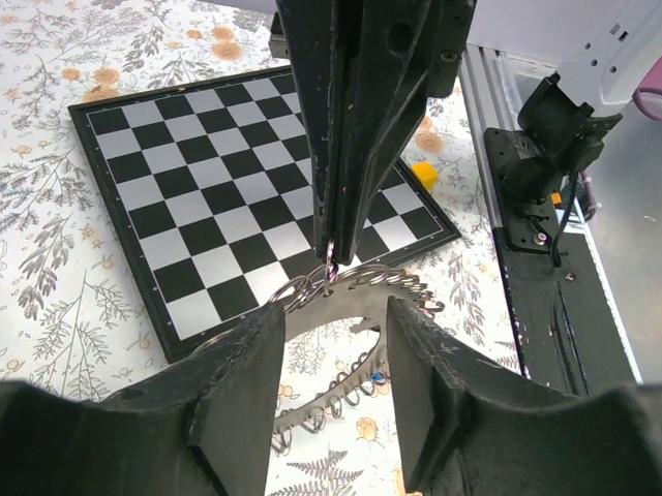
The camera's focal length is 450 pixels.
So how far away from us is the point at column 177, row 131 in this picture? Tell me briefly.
It's 488 millimeters away.
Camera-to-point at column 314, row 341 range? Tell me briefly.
406 millimeters from the camera.
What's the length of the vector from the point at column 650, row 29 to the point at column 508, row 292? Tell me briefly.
I get 267 millimeters.
